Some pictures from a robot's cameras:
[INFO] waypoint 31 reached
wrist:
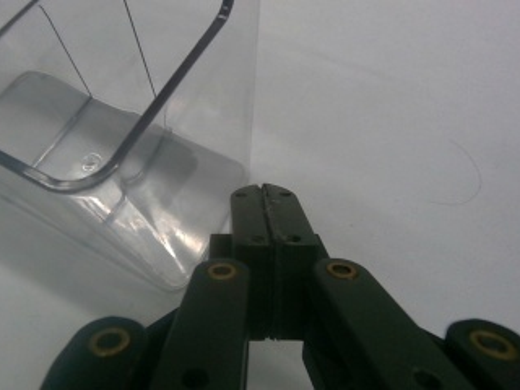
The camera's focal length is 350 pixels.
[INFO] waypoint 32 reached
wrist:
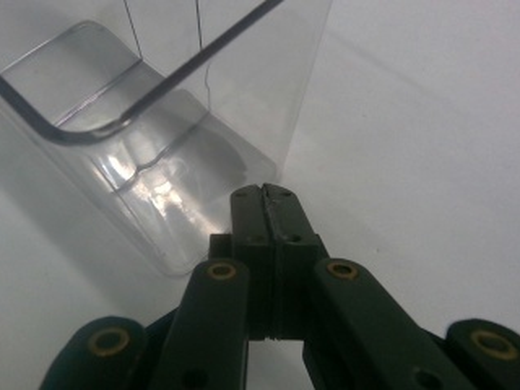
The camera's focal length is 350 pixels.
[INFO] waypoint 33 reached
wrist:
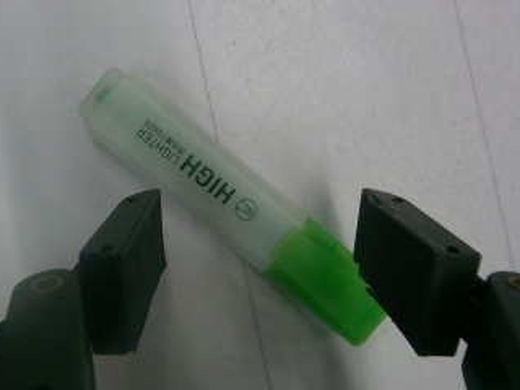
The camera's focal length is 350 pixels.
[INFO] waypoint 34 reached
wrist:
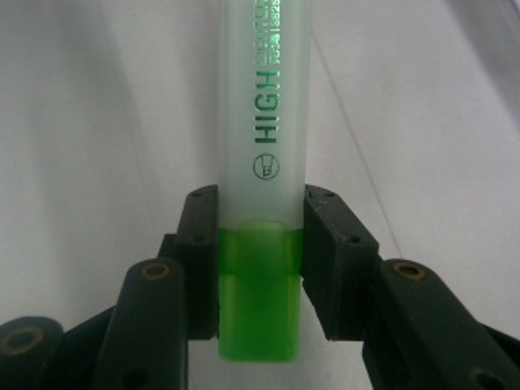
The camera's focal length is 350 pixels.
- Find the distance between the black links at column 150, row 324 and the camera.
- About 0.054 meters
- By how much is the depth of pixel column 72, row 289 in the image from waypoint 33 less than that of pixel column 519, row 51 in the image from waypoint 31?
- 0.128 meters
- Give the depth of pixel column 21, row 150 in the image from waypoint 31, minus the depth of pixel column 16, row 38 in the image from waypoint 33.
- 0.026 meters
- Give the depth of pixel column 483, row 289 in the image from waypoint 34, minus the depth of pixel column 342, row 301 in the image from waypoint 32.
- 0.080 meters
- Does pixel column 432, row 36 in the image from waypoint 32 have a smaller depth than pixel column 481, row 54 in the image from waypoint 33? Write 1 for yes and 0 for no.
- 0
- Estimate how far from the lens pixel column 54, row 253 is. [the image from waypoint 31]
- About 0.130 meters
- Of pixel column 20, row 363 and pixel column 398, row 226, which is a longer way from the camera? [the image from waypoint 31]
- Pixel column 398, row 226
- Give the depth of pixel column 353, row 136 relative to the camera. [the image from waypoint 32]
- About 0.150 meters
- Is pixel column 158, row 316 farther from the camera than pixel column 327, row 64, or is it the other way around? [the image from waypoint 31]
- Pixel column 327, row 64
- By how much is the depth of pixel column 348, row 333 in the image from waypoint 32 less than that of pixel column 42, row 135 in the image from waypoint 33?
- 0.068 meters
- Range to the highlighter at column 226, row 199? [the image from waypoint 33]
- About 0.114 meters
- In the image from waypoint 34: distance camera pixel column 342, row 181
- About 0.151 meters
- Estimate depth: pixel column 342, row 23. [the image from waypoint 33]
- About 0.129 meters
